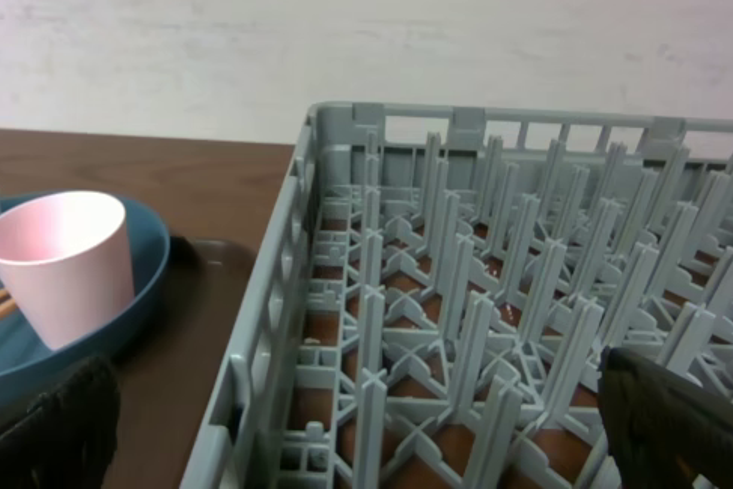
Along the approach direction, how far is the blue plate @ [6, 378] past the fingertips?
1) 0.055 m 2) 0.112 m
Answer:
2)
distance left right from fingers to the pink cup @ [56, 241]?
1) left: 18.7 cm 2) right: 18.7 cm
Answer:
1)
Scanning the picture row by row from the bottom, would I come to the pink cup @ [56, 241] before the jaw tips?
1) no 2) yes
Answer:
1)
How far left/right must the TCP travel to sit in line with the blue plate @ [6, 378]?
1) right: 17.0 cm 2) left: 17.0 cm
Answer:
2)
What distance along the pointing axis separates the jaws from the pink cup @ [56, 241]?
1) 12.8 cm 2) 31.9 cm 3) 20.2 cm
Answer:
3)
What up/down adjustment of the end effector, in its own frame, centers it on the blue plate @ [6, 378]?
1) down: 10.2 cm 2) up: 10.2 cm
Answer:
1)
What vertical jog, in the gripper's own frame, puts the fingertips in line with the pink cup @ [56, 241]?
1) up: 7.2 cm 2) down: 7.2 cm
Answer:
2)
